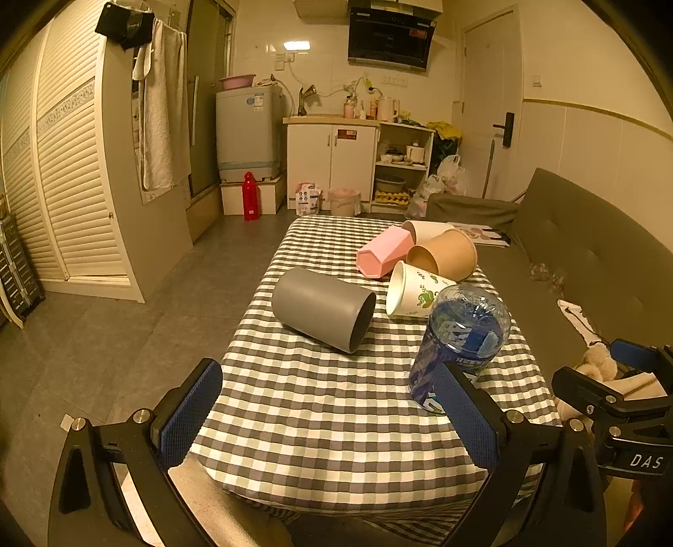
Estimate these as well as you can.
how long the grey cup @ column 322, row 316 in real life
Measure in millimetres. Answer: 117
Between the white printed paper cup @ column 414, row 290 and the brown paper cup @ column 444, row 255, what's the distance in millimetres? Answer: 98
Tell me if the grey cup @ column 322, row 316 is wider than 100 mm. Answer: no
Which is farther away in this picture, the checked table @ column 337, row 404 or the pink cup @ column 383, row 251? Answer: pink cup
